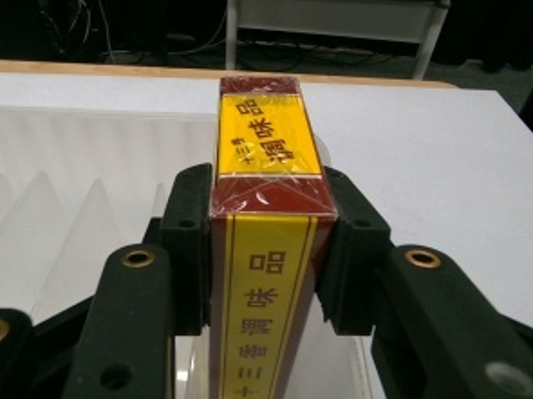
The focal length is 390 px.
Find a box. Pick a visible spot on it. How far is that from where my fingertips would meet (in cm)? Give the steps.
Where the fingertips would meet: at (254, 205), depth ≈ 11.2 cm
Box: at (273, 210), depth ≈ 7.6 cm
Ahead = object depth − fingertip depth = 7.6 − 11.2 = -3.6 cm
Right of the fingertips ≈ 0.1 cm
Down from the fingertips ≈ -0.1 cm
Straight-line distance = √(ahead² + right² + down²) = √((-3.6)² + 0.1² + (-0.1)²) = 3.6 cm
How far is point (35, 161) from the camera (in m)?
0.178
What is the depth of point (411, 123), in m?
0.322
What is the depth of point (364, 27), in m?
1.569
